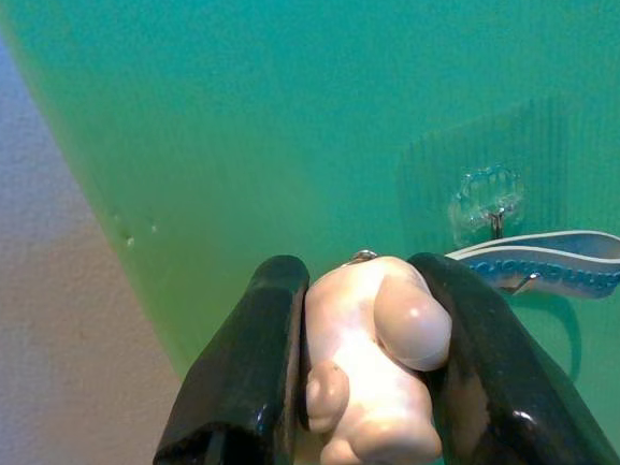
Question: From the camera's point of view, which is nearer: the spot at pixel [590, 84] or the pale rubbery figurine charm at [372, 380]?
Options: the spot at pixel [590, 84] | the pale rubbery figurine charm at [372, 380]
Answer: the pale rubbery figurine charm at [372, 380]

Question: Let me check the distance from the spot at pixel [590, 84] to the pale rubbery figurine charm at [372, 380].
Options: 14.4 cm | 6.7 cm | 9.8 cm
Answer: 9.8 cm

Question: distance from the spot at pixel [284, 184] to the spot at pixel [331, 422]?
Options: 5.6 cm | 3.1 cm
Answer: 5.6 cm

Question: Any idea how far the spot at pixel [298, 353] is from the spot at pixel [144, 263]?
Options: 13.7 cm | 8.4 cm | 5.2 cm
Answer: 5.2 cm

